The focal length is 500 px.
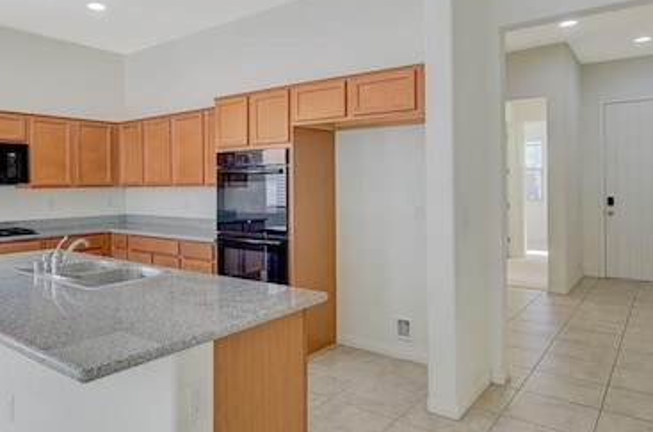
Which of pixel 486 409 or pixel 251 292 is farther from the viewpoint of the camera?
pixel 486 409

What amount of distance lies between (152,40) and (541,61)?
470cm

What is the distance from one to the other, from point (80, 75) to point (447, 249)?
480cm

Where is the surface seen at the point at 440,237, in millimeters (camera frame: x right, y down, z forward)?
(656, 117, 3135)

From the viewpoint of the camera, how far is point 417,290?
13.5ft

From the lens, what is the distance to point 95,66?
18.8 feet

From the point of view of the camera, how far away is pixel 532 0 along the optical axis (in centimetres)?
341

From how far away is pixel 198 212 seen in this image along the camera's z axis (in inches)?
216

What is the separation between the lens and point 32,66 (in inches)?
201

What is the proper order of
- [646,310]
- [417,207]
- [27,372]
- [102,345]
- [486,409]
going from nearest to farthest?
[102,345]
[27,372]
[486,409]
[417,207]
[646,310]

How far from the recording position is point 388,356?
4.23m

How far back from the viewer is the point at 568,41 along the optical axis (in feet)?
20.1

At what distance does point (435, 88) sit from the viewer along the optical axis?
10.1ft

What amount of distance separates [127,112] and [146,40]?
3.48 feet

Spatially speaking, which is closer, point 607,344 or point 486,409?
point 486,409

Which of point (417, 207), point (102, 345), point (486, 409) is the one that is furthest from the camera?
point (417, 207)

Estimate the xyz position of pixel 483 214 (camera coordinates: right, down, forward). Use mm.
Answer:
(1031, -25, 3585)

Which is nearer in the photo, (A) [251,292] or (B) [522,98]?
(A) [251,292]

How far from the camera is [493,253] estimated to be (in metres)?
3.70

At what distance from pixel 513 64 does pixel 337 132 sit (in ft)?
11.0

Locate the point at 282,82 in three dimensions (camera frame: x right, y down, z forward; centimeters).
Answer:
(-44, -126, 463)

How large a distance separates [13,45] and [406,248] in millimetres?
4576

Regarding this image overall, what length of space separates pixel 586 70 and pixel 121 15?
615 centimetres
